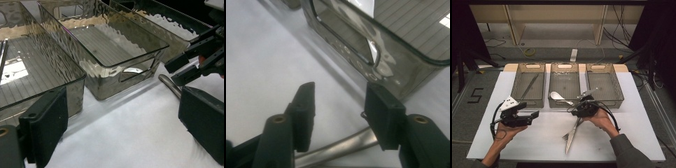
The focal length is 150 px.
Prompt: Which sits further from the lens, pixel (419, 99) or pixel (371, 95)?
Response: pixel (419, 99)

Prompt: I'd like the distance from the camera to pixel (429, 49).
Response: 16.4 cm

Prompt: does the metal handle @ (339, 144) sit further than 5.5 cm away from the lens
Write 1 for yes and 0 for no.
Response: 1

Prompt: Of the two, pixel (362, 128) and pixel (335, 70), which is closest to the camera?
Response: pixel (362, 128)

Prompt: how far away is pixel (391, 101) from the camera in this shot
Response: 7.7 cm

